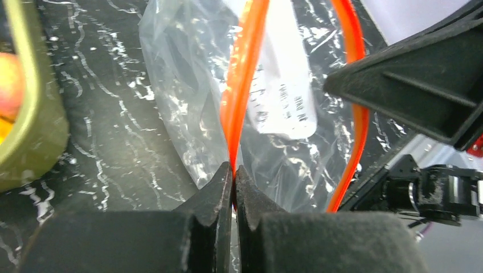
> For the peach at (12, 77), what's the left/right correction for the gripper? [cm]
21.5 to the left
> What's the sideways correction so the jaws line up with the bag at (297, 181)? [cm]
10.4 to the right
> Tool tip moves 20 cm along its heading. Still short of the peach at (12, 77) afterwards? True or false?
false
